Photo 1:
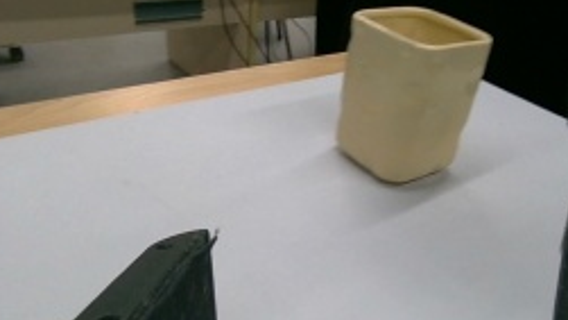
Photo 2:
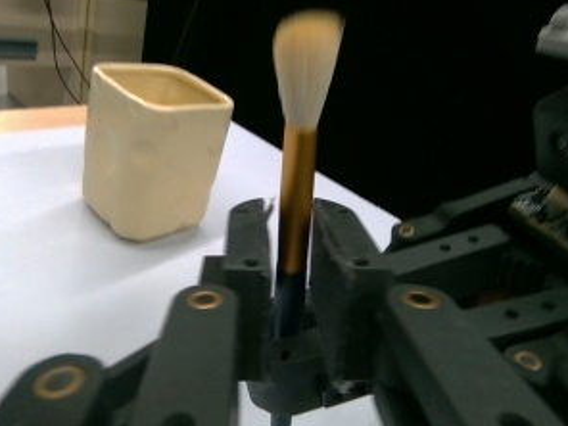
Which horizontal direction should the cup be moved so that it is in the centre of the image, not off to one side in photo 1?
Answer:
left
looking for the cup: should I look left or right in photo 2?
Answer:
left
